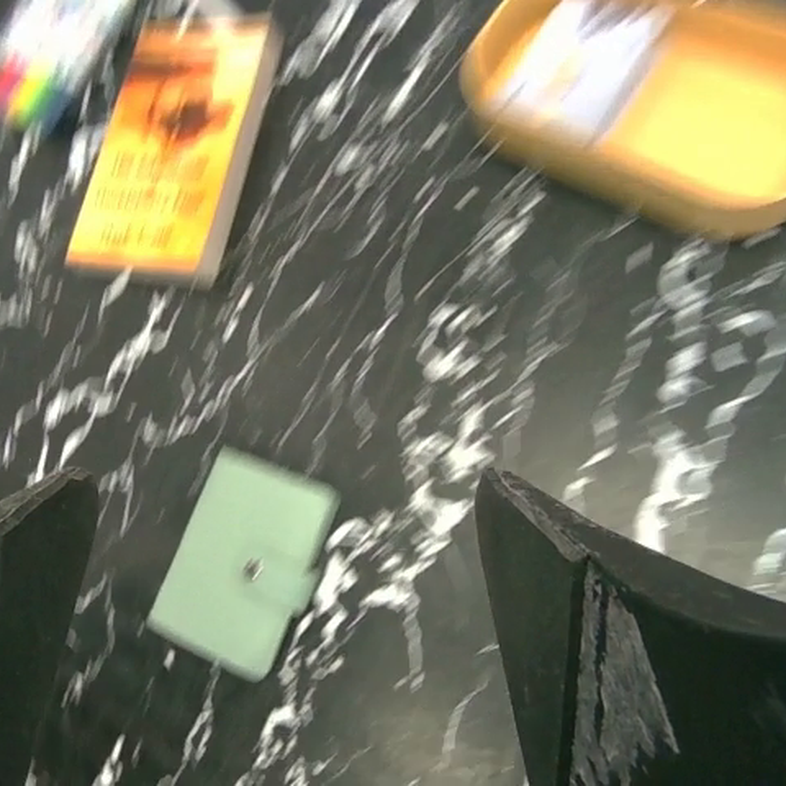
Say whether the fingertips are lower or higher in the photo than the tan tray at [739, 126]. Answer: lower
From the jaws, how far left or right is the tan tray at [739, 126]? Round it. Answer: right by 9 inches
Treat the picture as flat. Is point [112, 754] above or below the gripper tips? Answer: below
